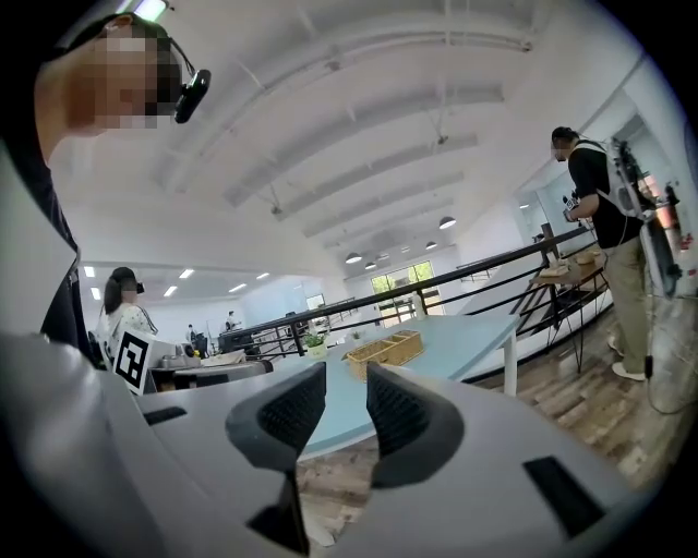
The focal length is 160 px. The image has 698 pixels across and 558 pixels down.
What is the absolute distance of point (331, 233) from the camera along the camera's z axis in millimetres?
5742

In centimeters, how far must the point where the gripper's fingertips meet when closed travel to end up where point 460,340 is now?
73.5

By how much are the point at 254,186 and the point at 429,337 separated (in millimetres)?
3600

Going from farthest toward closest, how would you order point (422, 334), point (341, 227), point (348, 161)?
point (341, 227)
point (348, 161)
point (422, 334)

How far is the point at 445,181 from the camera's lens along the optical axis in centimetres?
412.2

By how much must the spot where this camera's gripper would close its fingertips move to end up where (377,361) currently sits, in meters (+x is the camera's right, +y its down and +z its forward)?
(0.113, 0.231, 0.443)

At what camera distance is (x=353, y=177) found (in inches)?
138.75

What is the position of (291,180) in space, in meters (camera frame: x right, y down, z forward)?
(-1.211, -2.187, 3.106)

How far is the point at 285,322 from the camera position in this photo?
1.814 meters

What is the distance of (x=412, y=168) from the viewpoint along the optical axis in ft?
11.576

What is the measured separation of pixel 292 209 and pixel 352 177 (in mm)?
1731

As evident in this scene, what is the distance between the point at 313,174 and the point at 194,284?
507.0cm

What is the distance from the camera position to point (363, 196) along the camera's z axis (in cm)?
437.4

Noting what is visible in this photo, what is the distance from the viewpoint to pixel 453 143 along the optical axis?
2.733 m

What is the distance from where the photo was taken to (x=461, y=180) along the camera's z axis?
13.582ft

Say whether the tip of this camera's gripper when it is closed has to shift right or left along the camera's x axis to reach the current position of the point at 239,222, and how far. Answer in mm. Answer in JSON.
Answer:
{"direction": "left", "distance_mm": 2353}

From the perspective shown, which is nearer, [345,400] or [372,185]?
[345,400]

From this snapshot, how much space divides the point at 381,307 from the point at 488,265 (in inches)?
285.89

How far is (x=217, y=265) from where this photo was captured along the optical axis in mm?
2414

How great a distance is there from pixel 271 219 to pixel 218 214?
156.3 centimetres

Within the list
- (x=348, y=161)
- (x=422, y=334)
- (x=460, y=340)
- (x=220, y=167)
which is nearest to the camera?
(x=460, y=340)

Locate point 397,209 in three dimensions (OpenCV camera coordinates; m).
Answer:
(1.692, -2.473, 5.238)

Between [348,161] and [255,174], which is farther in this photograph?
[348,161]

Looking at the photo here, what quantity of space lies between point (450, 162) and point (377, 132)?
7.847 feet

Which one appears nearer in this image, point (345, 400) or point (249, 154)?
point (345, 400)

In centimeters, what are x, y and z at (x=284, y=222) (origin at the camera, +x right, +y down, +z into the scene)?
(-187.5, -173.2, 448.7)

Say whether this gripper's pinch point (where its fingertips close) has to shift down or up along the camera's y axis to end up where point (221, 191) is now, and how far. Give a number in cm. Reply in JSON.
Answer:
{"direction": "up", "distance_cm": 179.2}
